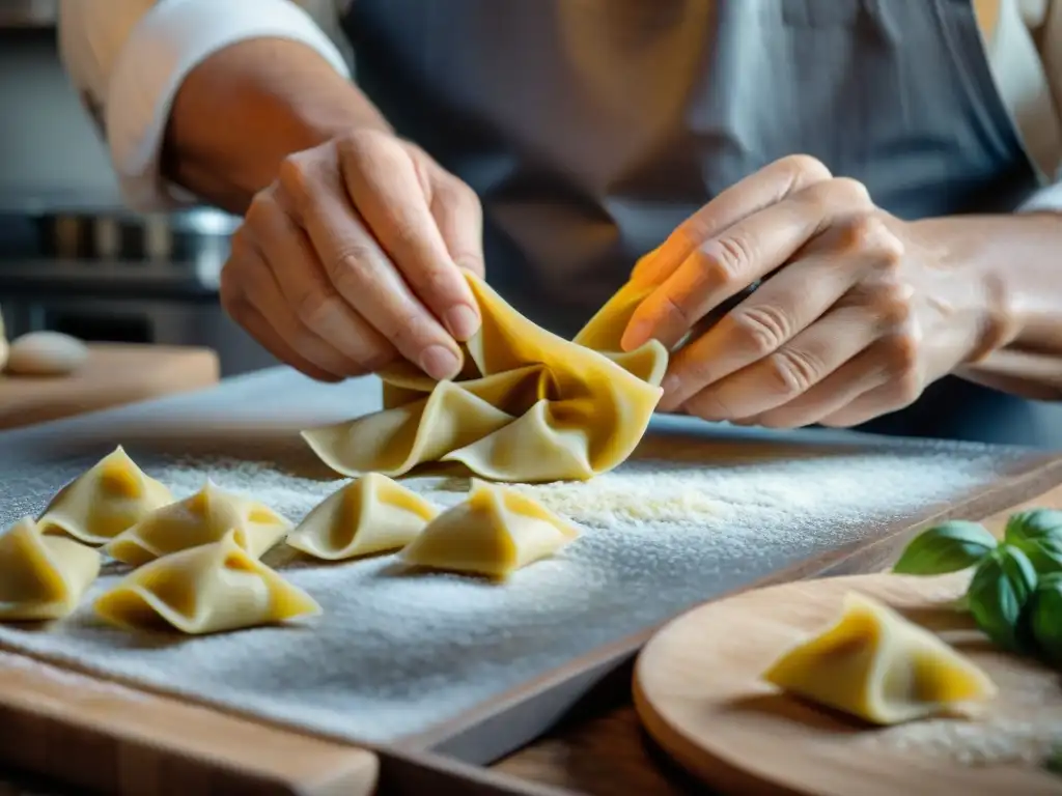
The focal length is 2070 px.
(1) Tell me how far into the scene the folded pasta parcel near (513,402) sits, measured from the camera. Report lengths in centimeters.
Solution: 70.3
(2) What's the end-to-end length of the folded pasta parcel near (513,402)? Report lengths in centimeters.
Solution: 12.0
